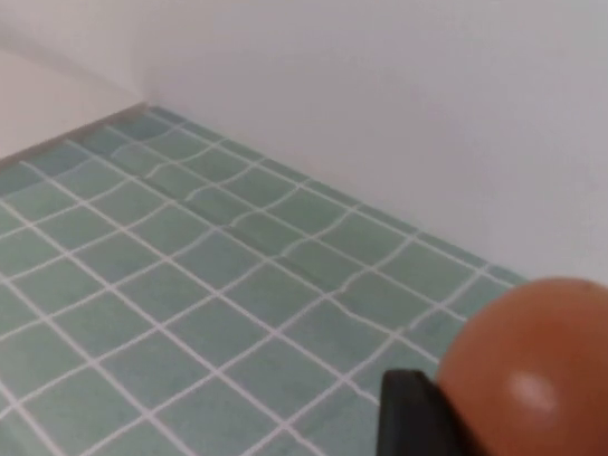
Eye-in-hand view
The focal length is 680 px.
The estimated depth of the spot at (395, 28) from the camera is 38 cm.
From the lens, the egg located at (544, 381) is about 10 cm away.
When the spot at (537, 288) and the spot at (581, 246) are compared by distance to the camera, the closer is the spot at (537, 288).
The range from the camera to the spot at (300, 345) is 34 cm.
